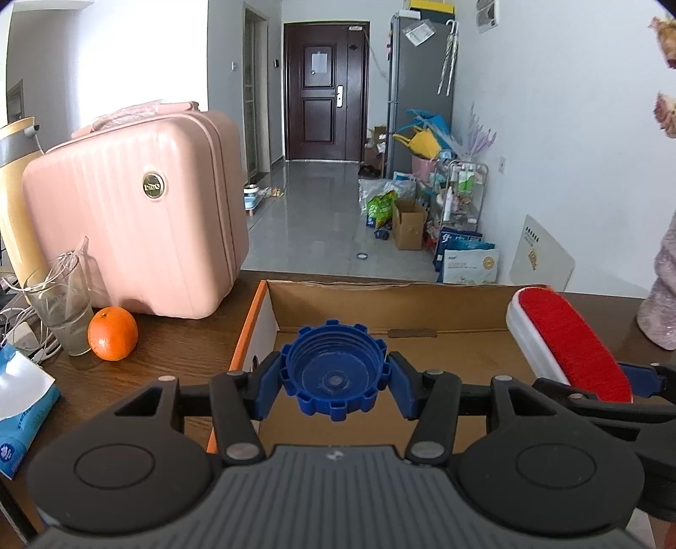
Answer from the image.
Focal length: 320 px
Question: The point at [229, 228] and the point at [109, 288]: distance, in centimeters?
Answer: roughly 18 cm

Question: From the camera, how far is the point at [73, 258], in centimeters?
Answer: roughly 28 cm

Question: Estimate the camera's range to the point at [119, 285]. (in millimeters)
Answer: roughly 321 mm

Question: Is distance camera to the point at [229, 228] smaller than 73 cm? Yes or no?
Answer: yes

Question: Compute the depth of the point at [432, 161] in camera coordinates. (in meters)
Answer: roughly 2.12 m

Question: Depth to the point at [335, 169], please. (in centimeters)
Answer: roughly 397 cm

